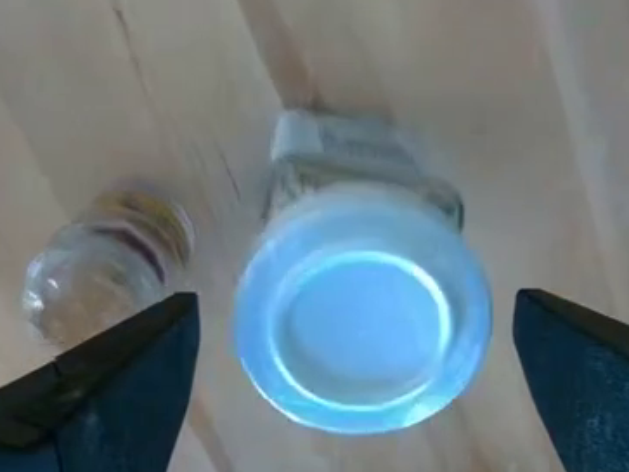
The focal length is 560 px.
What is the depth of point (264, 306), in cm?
9.5
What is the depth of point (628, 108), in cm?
19.3
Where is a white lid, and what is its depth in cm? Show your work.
Location: (363, 301)
Edge pixels: (236, 308), (489, 308)
Apparent size = 489 − 236 = 253 px
True size ≈ 4.4 cm
Distance from the camera = focal length × true size ÷ apparent size = 560 × 4.4 ÷ 253 = 9.7 cm
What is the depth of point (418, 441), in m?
0.237
